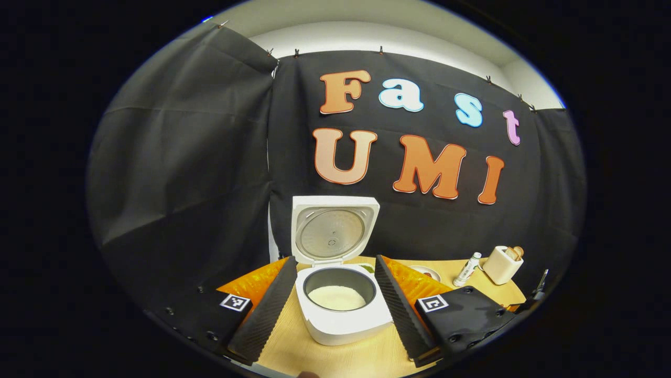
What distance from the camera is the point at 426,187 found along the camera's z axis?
26.70 inches

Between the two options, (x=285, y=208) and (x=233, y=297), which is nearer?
(x=233, y=297)

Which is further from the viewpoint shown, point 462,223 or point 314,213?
point 462,223

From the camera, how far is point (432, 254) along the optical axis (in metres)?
0.720

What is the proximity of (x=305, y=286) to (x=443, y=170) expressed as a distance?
745mm

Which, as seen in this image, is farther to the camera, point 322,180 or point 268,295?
point 322,180

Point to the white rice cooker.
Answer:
[343,320]

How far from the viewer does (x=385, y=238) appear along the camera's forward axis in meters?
0.764

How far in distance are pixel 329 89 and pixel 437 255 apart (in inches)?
44.25

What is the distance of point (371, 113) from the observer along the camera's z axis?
68.1 cm

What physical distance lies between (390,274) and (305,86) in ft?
3.085

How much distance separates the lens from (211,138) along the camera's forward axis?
1.569ft

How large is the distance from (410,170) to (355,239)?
1.540 feet

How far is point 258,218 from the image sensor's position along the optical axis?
901 millimetres

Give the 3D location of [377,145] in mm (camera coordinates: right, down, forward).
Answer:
(174, -225, 702)

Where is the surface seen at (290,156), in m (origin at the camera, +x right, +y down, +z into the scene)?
(-0.252, -0.207, 0.849)

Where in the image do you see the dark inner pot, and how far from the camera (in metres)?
(338,296), 0.448 metres

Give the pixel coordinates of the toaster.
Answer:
(503, 264)

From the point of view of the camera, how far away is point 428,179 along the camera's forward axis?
0.670 meters

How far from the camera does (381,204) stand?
0.739m
